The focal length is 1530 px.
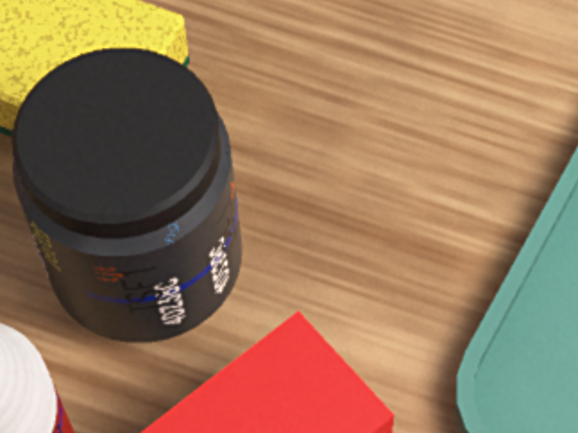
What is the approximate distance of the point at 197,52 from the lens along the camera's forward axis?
64.2 centimetres

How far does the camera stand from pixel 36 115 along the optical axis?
513mm

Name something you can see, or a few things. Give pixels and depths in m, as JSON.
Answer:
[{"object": "jar", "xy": [129, 192], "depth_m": 0.499}, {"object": "sponge", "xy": [18, 34], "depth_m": 0.608}]

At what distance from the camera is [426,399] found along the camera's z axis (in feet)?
1.866

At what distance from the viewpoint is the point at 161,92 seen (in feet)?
1.692

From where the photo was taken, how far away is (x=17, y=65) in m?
0.601

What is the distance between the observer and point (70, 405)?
57.2cm

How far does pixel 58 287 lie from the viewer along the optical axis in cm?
56.2

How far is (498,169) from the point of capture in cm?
61.3
